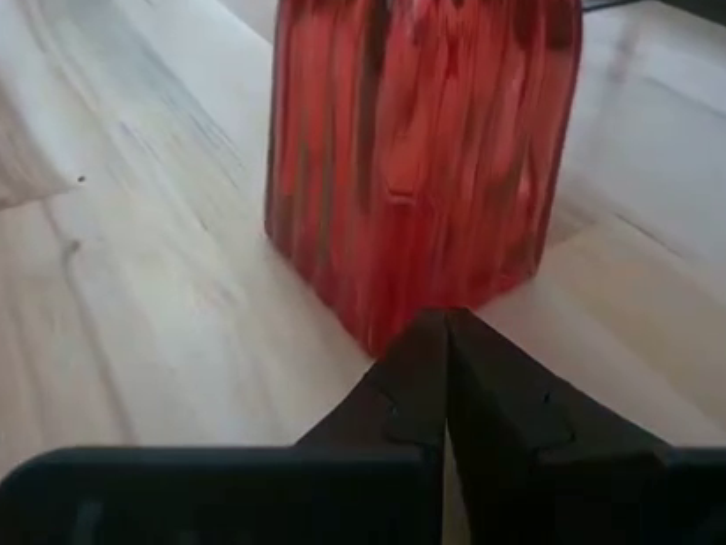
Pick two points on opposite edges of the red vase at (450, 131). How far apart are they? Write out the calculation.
Physical size: about 6.1 cm
Edge pixels: (272, 122), (562, 138)
Size in pixels = sqrt((562 - 272)^2 + (138 - 122)^2) = 290 px
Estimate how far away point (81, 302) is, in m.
0.13
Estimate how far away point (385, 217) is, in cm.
10.4
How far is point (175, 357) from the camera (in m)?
0.12
